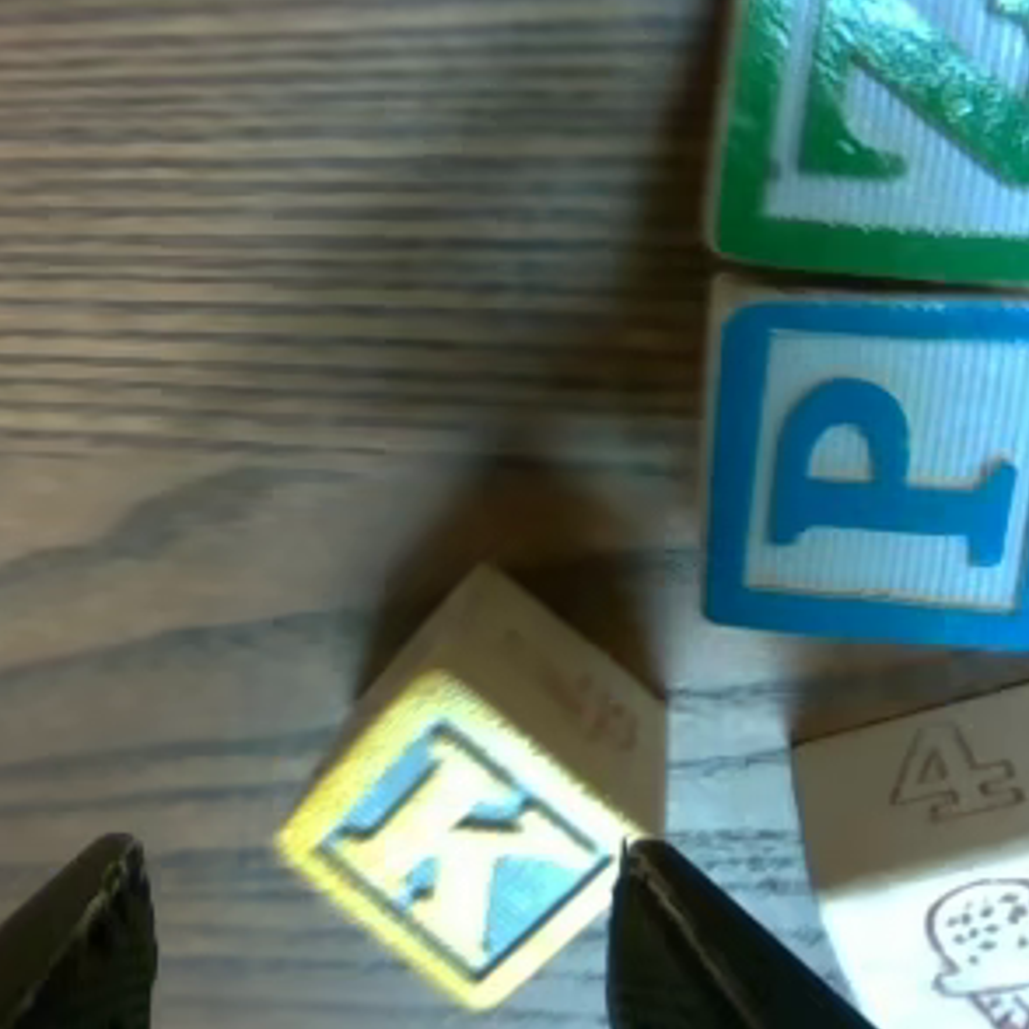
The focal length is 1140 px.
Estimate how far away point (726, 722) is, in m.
0.14
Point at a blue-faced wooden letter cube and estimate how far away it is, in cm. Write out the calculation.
Position in the image: (901, 407)
Endpoints: (886, 637), (911, 302)
Size in pixels = sqrt((911 - 886)**2 + (637 - 302)**2) = 336 px
Real size ~ 2.9 cm
Distance = focal length * real size / size in pixels = 1140 * 2.9 / 336 = 9.8 cm
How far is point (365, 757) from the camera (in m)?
0.12
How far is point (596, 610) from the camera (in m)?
0.14
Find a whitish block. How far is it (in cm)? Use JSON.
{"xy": [995, 880], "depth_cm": 10.3}
